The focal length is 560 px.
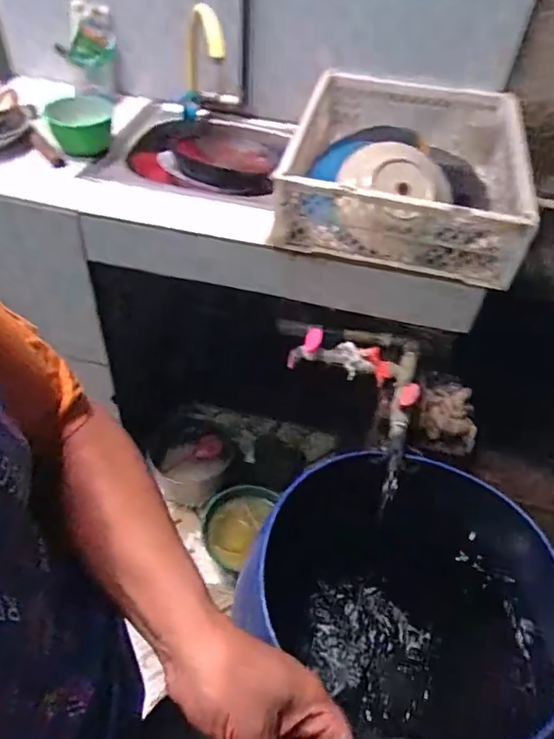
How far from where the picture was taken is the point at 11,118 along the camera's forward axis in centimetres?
113.4

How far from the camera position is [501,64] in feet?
4.11

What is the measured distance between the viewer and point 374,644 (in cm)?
93.0

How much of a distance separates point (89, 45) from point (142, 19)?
0.13m

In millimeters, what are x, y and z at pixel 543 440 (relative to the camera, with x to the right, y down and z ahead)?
(786, 210, 1643)

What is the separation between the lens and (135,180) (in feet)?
3.56

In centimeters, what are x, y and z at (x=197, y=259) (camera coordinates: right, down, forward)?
(-14.6, -20.1, 101.8)

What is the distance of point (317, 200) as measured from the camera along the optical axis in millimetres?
890

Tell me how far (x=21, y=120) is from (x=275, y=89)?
21.60 inches

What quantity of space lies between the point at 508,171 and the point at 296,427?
98.2cm

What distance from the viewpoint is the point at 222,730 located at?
328mm

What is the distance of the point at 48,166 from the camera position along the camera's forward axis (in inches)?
42.81

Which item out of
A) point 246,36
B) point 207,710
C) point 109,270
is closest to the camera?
point 207,710

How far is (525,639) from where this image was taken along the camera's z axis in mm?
973

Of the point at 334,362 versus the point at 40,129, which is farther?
the point at 40,129

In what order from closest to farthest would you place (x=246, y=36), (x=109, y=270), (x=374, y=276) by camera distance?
(x=374, y=276), (x=109, y=270), (x=246, y=36)

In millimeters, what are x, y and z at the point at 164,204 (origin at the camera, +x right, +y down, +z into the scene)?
(-207, -305, 1026)

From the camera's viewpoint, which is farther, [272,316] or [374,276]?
[272,316]

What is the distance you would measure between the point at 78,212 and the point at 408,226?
574mm

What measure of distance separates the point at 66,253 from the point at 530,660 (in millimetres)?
1111

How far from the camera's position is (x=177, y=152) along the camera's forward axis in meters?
1.19

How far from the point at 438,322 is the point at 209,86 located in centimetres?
73.3
